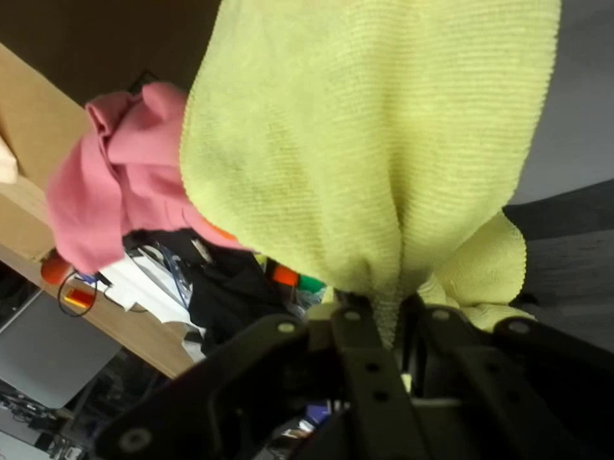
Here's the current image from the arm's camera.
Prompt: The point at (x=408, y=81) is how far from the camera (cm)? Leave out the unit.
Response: 13.3

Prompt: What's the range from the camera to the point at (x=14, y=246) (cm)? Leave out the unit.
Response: 61.4

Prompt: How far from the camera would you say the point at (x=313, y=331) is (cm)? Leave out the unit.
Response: 12.8

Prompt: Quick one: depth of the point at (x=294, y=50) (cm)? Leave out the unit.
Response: 14.7

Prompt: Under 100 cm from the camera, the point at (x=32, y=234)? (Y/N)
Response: Y

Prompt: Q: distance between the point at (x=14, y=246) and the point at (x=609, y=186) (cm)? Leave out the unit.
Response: 148.8

